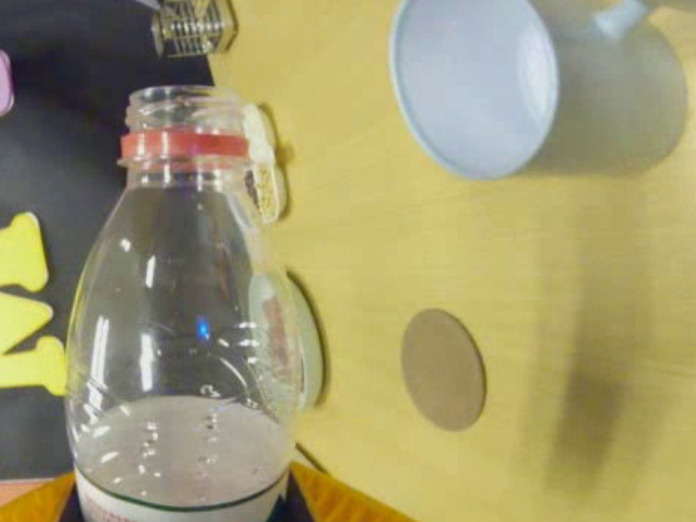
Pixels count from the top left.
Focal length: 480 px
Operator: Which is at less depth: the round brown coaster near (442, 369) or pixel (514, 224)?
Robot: Pixel (514, 224).
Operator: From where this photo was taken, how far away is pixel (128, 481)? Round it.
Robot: 9 cm.
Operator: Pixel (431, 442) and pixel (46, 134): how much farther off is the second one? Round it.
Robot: 33 cm.
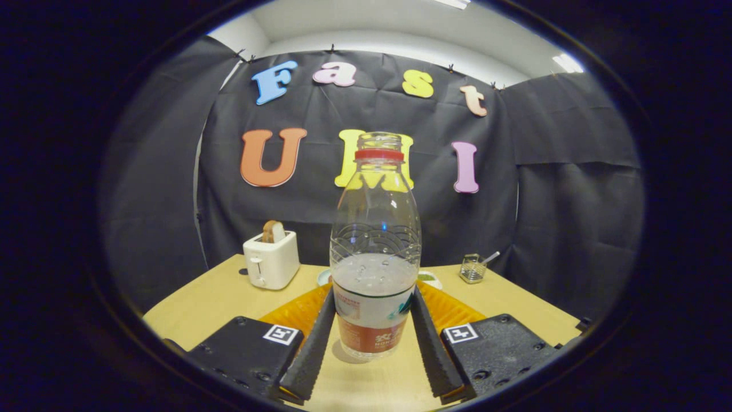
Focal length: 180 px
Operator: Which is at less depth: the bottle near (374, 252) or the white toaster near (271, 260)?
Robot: The bottle.
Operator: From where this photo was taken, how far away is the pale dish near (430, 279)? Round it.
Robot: 56 cm.
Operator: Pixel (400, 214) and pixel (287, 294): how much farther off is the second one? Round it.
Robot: 35 cm.
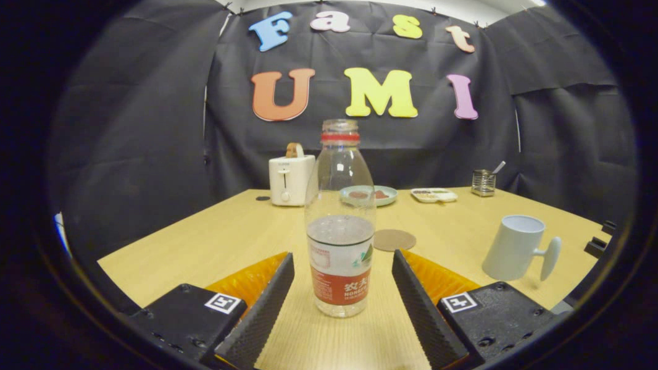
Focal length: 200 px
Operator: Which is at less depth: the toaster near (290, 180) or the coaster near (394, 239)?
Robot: The coaster.
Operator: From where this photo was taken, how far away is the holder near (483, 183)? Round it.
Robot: 60 cm.
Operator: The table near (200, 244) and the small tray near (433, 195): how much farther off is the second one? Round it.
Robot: 30 cm.
